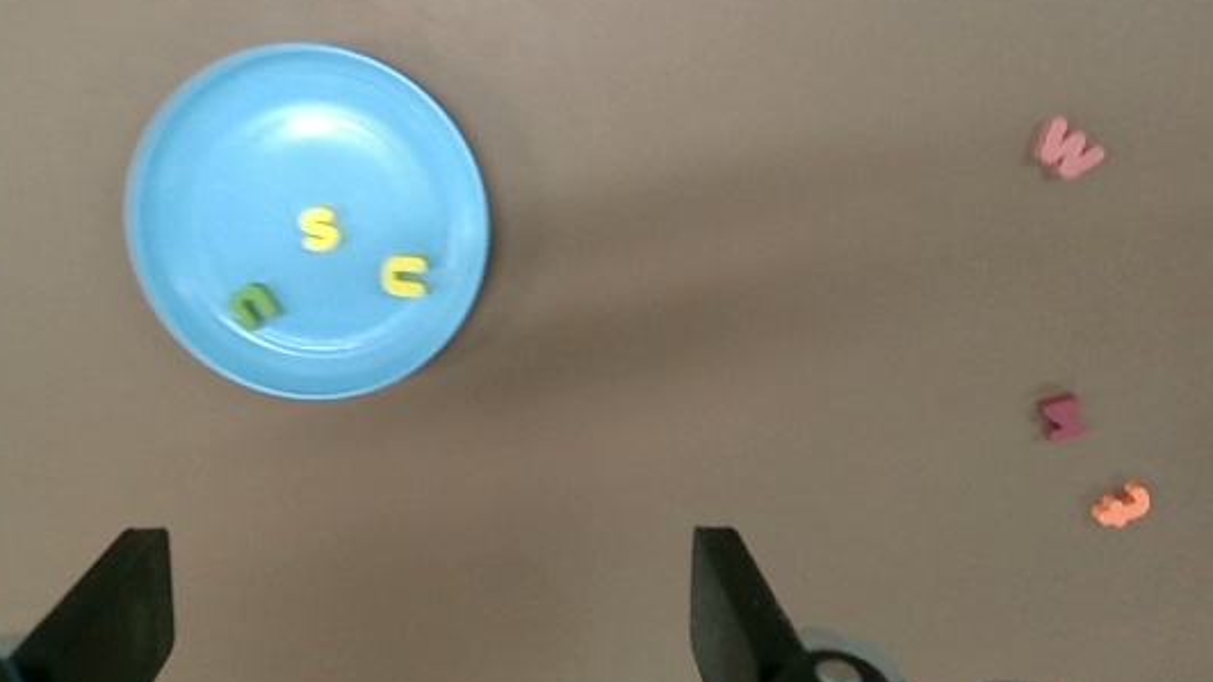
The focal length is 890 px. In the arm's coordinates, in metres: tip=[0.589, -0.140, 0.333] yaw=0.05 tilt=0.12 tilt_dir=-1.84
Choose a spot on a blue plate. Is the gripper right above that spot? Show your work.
Blue plate: at (297, 167)
Where the gripper would land: (495, 202)
Error right in the picture ~ -0.109 m
Error up in the picture ~ 0.021 m
Picture right, in the arm's axes = (cos(yaw), sin(yaw)) = (cos(0.05), sin(0.05)) = (0.999, 0.050)
Picture up, in the arm's axes = (-sin(yaw), cos(yaw)) = (-0.050, 0.999)
Move = error right * picture right + error up * picture up = -0.109 * (0.999, 0.050) + 0.021 * (-0.050, 0.999) = (-0.110, 0.016) m
Goal = tip + move = (0.589, -0.140) + (-0.110, 0.016) = (0.479, -0.124) m
Distance to move = sqrt((-0.110)**2 + 0.016**2) = 0.111 m
Lined up (within 0.02 m)? 0.111 >= 0.02, so no
